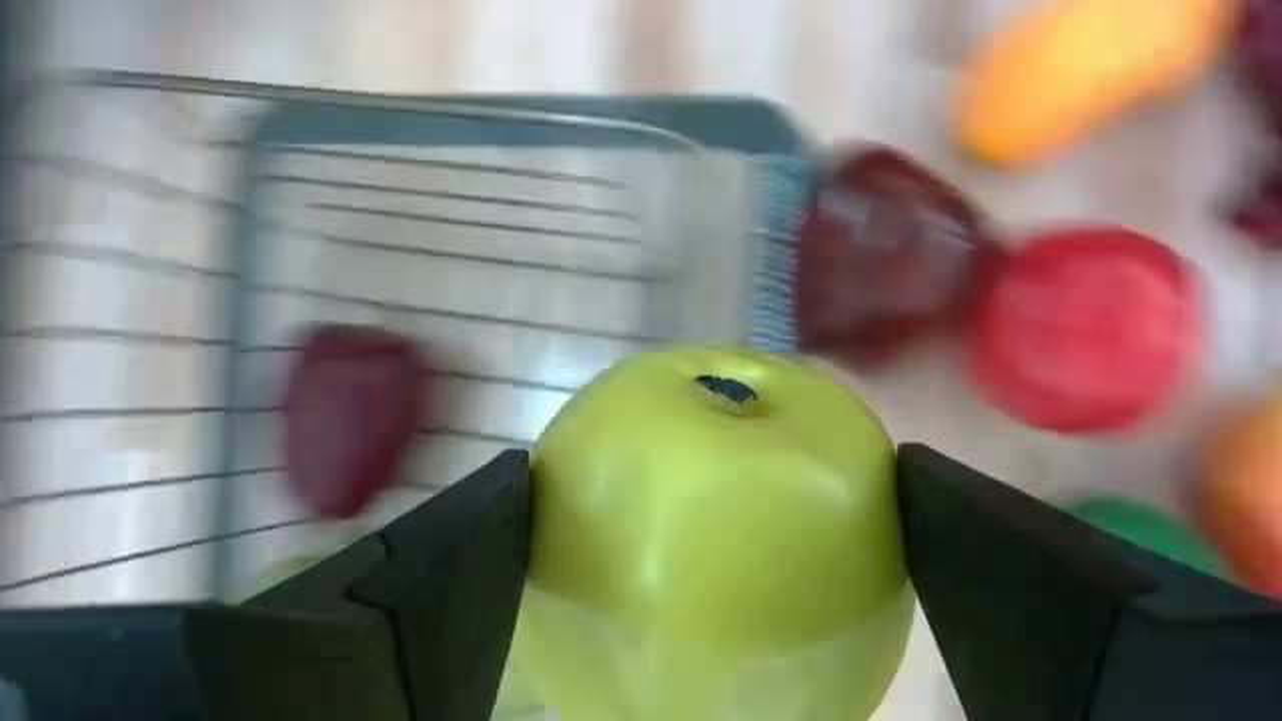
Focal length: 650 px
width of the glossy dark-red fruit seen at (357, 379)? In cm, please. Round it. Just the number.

5

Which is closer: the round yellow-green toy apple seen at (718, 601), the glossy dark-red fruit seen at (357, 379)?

round yellow-green toy apple

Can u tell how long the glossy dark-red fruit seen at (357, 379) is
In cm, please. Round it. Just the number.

8

